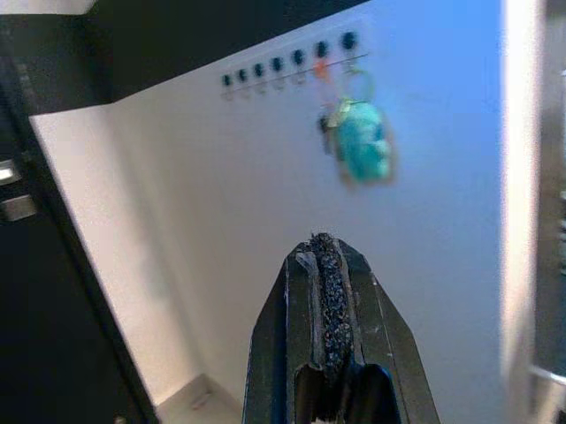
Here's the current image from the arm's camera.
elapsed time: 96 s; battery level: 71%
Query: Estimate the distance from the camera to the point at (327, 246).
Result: 9.3 cm
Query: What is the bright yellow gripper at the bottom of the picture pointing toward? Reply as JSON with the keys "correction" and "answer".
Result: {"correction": "The gripper is black, not bright yellow.", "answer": "It points up toward the pale wall."}
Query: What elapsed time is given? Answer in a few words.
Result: 96 seconds
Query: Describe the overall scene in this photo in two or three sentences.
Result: The view is tilted and shows a pale wall with a row of small dark knobs or hooks, from which a few items hang. A dark gripper points up from the bottom edge in the foreground. There are dark surfaces at the left and top, and the background is blurry.
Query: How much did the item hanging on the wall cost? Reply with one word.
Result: Unknown
